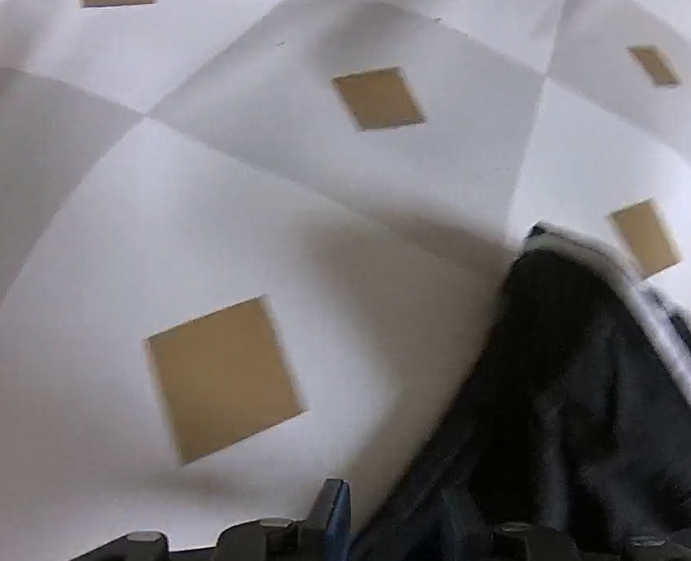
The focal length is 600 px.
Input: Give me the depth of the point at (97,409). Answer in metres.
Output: 0.171 m
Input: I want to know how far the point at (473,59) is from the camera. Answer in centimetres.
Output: 35.3 cm
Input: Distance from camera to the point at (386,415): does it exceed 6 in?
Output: yes
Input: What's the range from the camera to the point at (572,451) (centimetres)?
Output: 18.3 cm
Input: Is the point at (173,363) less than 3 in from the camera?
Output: no
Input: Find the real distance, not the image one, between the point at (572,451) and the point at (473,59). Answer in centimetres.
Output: 25.9 cm
